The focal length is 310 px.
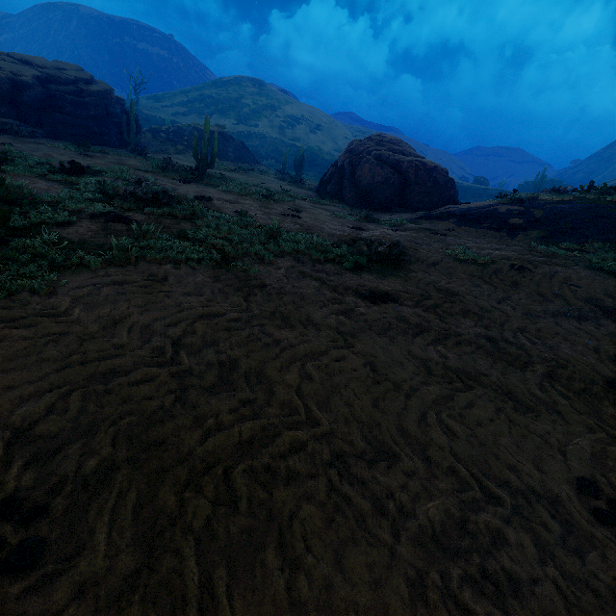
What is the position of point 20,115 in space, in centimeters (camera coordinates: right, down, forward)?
(-1819, -1216, 1950)

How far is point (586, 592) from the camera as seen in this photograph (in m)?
1.80

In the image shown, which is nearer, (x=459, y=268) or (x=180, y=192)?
(x=459, y=268)

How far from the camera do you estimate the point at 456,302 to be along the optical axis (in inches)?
231

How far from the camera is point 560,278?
23.3 feet

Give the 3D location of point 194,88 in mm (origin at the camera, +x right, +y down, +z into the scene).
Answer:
(-27906, -54269, 76000)

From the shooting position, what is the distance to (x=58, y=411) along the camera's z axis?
220 centimetres

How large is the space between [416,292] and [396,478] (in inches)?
173

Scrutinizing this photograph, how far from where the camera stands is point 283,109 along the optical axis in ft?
234

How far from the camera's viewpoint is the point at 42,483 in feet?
5.74

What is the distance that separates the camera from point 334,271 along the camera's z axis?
6.44m

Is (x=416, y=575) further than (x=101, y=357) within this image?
No

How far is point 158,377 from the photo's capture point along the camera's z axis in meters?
2.66

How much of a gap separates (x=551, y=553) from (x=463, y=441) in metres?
0.86

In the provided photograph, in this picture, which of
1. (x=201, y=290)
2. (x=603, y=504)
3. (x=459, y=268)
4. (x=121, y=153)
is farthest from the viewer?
(x=121, y=153)

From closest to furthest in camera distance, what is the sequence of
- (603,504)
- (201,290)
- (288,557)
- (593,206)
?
(288,557)
(603,504)
(201,290)
(593,206)

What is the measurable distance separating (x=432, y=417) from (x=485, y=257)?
660 cm

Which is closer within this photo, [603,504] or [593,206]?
[603,504]

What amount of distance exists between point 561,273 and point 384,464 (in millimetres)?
7557

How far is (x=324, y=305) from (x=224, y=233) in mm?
3822

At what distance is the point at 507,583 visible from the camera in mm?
1744

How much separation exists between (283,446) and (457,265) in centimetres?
715

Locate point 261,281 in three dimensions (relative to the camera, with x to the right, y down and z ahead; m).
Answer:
(-0.78, -0.44, 5.13)
